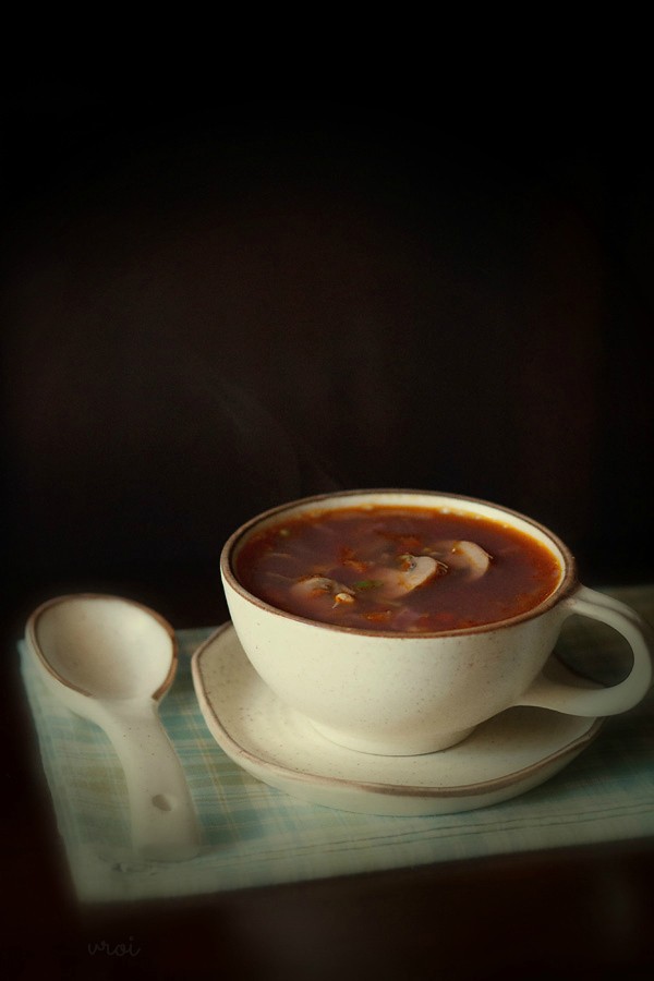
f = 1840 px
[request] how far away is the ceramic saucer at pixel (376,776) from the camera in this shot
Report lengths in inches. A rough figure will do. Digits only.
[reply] 25
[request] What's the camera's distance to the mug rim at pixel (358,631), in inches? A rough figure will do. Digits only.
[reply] 23
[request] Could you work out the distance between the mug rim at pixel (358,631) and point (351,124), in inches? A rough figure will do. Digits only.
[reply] 11
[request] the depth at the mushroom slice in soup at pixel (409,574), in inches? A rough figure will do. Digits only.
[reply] 25
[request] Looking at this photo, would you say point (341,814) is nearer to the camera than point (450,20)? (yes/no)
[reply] yes
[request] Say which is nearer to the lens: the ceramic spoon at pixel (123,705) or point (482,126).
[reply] ceramic spoon at pixel (123,705)
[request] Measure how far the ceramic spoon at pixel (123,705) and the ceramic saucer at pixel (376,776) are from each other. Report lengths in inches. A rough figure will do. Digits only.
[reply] 4
